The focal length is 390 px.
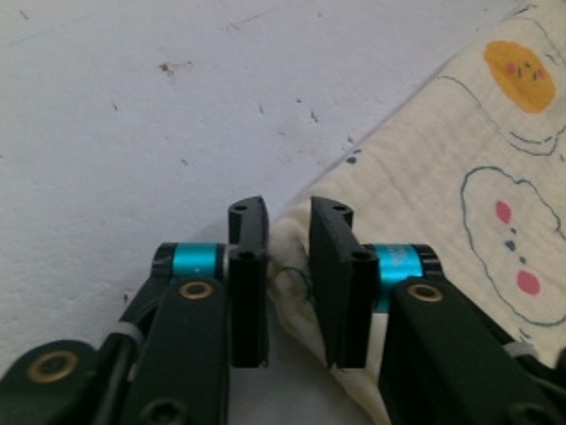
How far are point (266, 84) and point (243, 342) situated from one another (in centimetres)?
11.0

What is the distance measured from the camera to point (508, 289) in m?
0.12

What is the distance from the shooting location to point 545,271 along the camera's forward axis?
130 millimetres

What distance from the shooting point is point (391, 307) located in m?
0.07

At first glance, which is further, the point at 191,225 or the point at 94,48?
the point at 94,48

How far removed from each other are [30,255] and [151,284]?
0.05 meters

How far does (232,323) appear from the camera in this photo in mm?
75

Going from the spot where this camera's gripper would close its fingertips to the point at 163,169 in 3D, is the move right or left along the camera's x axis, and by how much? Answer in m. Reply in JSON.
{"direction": "left", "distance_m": 0.038}

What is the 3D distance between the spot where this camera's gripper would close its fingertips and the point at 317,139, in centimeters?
5.0

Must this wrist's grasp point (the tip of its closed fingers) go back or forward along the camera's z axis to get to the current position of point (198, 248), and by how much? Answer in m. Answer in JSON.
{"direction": "back", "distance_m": 0.033}

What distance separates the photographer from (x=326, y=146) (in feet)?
0.48

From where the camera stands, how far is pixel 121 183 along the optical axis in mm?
115

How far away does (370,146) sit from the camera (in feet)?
0.46

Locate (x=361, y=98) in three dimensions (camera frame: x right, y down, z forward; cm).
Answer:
(3.3, -4.8, 16.6)

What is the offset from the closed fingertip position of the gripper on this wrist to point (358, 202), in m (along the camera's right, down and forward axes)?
(0.023, -0.010, 0.005)

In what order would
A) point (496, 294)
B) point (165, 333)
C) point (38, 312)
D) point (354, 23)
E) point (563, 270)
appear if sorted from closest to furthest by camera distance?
point (165, 333) < point (38, 312) < point (496, 294) < point (563, 270) < point (354, 23)

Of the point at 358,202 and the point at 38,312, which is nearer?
the point at 38,312

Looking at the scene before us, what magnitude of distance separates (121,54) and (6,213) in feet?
0.25

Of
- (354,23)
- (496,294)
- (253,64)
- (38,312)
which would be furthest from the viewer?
(354,23)

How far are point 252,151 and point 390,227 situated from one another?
0.05m

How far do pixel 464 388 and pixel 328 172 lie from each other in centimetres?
8.9

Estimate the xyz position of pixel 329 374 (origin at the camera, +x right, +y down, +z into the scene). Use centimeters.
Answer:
(1.2, 4.3, 10.3)

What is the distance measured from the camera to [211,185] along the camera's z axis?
0.405ft

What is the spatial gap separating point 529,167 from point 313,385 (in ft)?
0.44

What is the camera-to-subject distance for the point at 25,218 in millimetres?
101

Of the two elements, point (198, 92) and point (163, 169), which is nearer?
point (163, 169)

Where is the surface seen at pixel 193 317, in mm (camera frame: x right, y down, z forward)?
(-15, 17, 61)
